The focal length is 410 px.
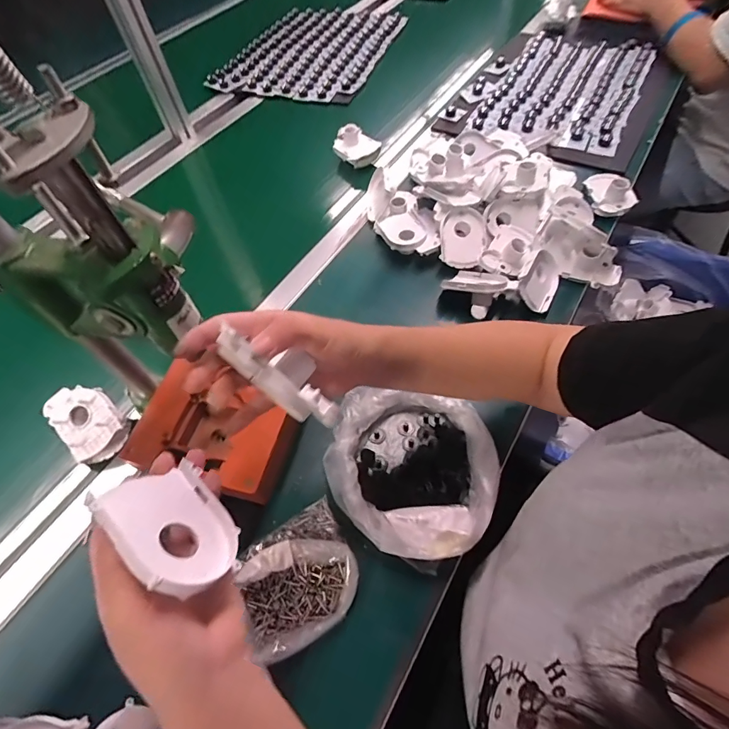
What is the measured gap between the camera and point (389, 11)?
108.8cm

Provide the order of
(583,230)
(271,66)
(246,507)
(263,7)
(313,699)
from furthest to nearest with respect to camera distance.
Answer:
(263,7) → (271,66) → (583,230) → (246,507) → (313,699)

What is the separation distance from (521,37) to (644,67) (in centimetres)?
30.5

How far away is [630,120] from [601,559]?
0.808 meters

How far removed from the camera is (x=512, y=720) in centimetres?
24.9

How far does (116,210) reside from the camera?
344mm

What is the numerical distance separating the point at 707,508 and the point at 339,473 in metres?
0.294

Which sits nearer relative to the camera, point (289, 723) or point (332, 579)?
point (289, 723)

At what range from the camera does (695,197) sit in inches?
37.77

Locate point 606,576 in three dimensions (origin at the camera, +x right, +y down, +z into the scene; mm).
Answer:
(154, 136, 260)

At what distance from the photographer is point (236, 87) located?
937mm

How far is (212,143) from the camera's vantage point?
0.883 m

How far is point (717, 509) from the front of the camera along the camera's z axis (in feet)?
0.699

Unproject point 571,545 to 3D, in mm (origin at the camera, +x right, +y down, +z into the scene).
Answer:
(148, 130, 292)

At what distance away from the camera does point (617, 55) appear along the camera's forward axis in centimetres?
84.0

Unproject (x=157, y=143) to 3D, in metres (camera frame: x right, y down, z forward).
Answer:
(-0.422, -0.449, 0.836)

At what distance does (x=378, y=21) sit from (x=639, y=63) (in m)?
0.633

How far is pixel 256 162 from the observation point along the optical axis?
37.26 inches

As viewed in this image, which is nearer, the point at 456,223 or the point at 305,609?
the point at 305,609

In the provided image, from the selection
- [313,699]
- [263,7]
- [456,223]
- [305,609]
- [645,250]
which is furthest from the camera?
[263,7]

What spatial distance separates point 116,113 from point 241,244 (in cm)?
111.2

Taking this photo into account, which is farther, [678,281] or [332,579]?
[678,281]

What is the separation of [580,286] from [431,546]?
41.2cm
